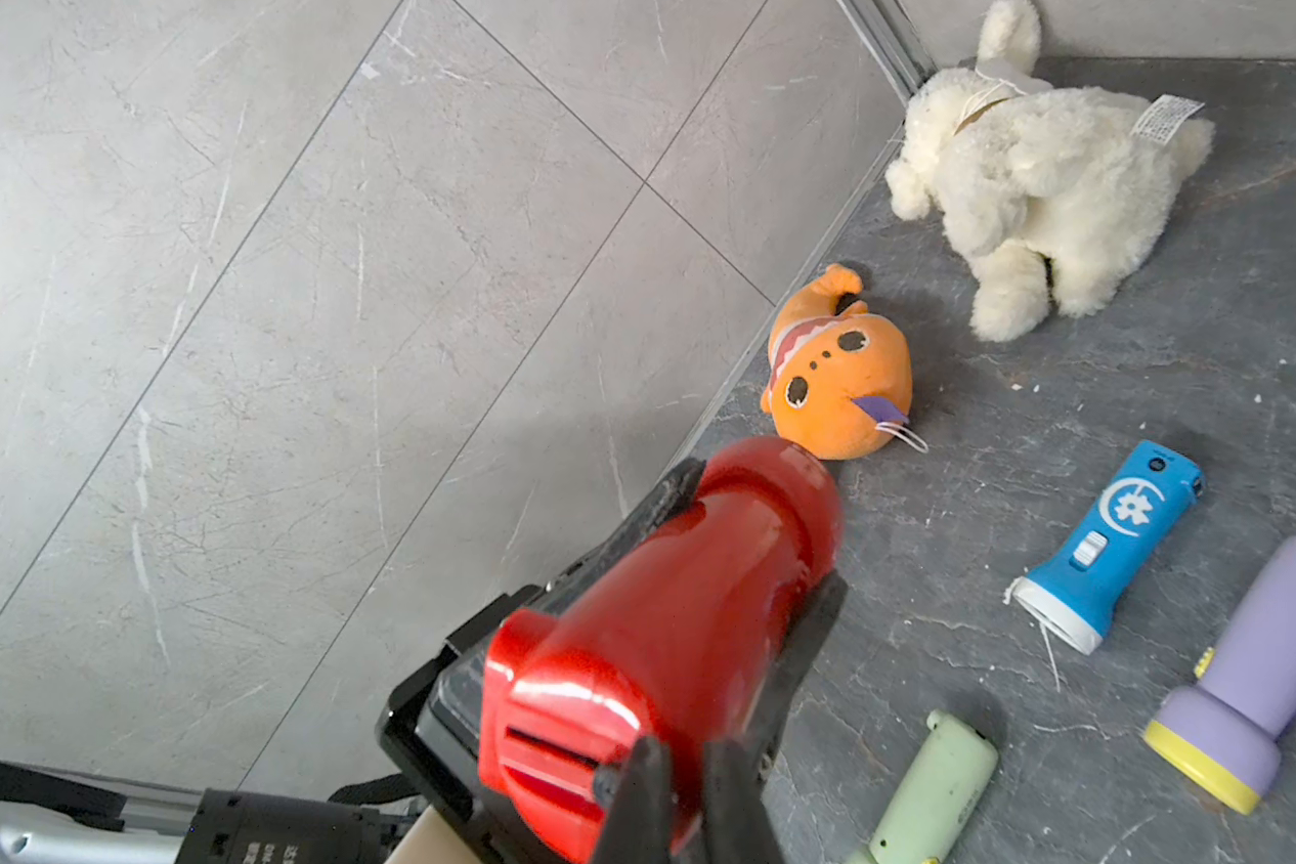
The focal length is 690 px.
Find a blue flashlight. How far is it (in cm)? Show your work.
Location: (1114, 541)
Edge pixels: (1043, 628), (1182, 455)
Apparent size = sqrt((1182 - 1043)^2 + (628 - 455)^2) = 222 px
Real size: about 11.9 cm
Depth = focal length * real size / apparent size = 690 * 11.9 / 222 = 37.0 cm
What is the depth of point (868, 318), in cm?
53.0
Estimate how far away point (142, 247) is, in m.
0.52
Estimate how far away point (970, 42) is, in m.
0.69
